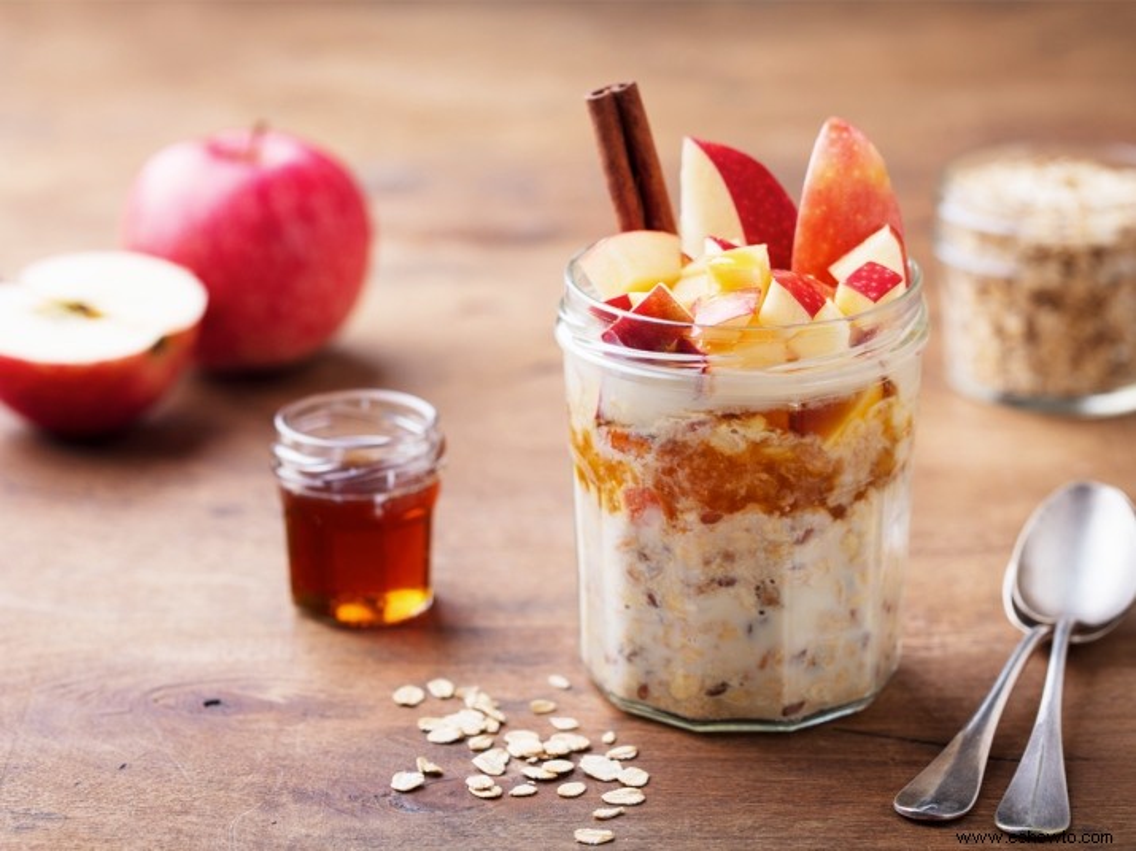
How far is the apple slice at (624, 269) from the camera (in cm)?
71.6
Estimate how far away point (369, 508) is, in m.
0.776
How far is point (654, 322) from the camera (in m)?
0.697
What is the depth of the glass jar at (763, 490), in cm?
71.1
